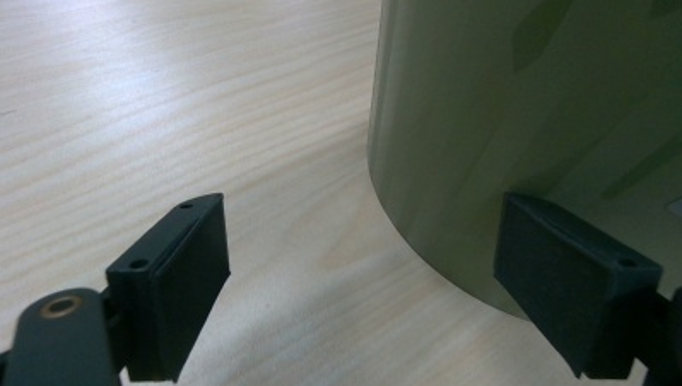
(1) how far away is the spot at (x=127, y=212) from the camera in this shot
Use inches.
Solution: 6
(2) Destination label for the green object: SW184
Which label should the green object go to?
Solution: The green object should go to SW184.
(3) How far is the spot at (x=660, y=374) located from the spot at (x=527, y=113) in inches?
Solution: 2
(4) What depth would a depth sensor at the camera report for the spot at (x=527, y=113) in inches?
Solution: 4
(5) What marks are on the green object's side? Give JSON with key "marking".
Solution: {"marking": "darker green patches"}
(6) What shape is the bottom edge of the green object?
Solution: The bottom edge of the green object is curved.
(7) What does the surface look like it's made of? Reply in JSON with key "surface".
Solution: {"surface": "light wood"}
